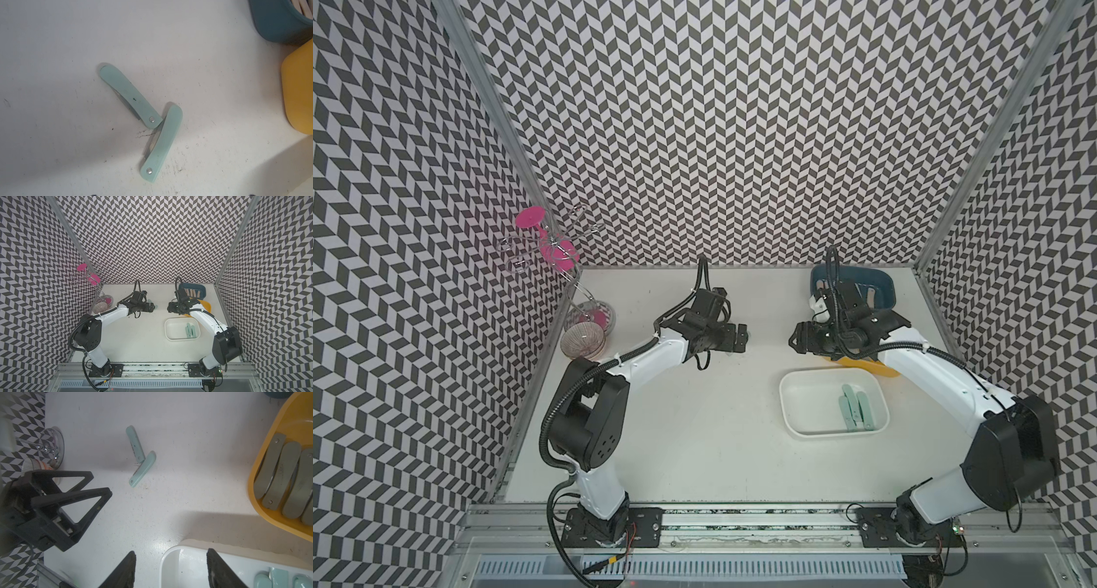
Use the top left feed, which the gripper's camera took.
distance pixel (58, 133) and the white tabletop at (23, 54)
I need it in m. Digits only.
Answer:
0.097
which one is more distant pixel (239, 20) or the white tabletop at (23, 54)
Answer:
pixel (239, 20)
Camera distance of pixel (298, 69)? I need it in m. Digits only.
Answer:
0.238
